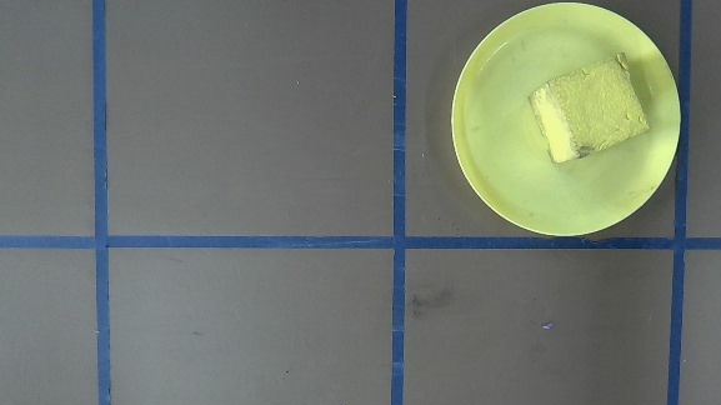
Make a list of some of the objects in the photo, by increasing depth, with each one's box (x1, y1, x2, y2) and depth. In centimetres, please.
1. yellow block: [530, 52, 650, 162]; 41.3 cm
2. yellow plate: [451, 2, 680, 236]; 47.4 cm

